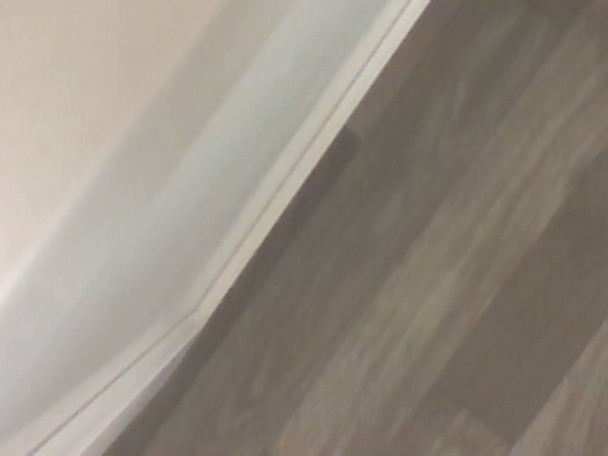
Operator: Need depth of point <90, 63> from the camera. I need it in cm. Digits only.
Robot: 10.7
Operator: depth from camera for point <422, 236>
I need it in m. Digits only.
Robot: 0.907
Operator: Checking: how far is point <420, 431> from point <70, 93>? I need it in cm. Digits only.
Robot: 82.7
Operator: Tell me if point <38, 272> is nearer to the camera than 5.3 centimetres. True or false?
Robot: False.
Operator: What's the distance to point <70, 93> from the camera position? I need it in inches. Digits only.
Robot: 4.2
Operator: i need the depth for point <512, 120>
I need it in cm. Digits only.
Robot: 90.1
